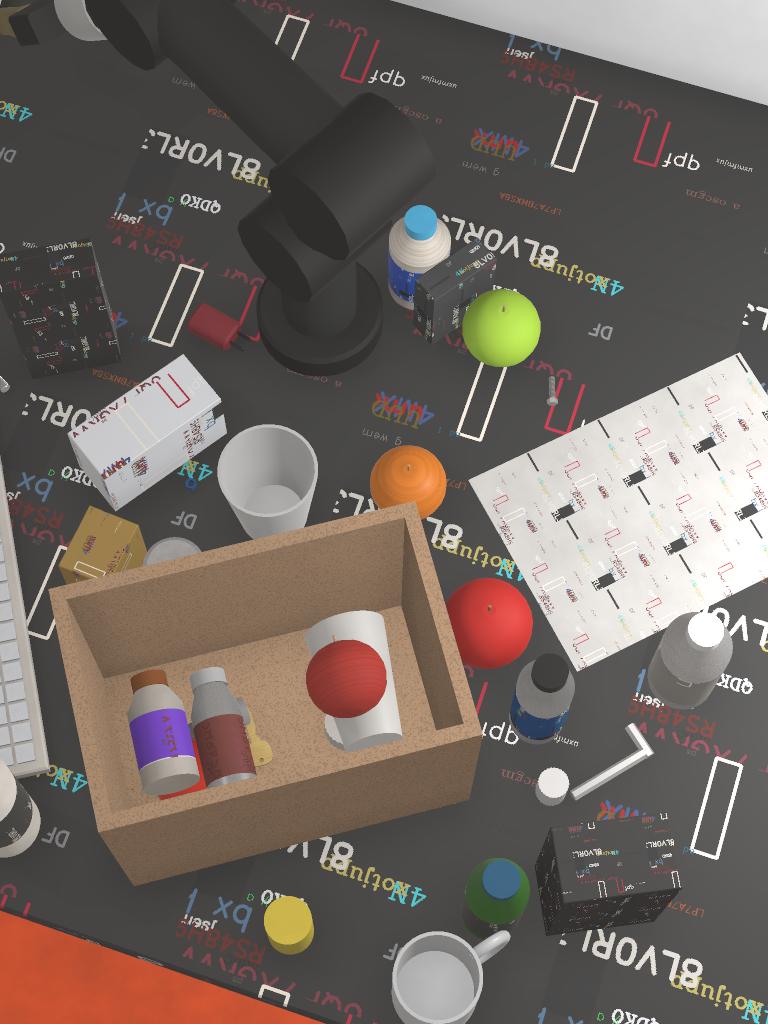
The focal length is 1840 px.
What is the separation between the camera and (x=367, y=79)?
6.213 feet

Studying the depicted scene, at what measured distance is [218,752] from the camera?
1508mm

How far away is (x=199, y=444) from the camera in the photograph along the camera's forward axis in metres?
1.722

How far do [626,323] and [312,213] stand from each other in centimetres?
44.3

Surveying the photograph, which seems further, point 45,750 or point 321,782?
point 45,750

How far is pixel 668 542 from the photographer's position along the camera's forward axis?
1.705 meters

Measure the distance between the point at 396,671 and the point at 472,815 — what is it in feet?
0.479

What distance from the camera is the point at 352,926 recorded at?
157.3 centimetres

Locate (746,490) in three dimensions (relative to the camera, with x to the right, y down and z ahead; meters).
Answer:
(0.340, -0.020, 1.725)

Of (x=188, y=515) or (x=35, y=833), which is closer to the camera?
(x=35, y=833)

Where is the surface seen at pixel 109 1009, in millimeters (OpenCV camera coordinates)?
(-327, 593, 2193)

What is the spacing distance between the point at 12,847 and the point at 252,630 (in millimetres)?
277

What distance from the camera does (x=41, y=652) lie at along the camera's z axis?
166.3 cm

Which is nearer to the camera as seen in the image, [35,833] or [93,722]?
[93,722]

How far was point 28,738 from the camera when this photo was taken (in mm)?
1616

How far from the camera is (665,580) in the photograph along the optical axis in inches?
66.57

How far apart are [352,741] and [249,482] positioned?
0.282 m
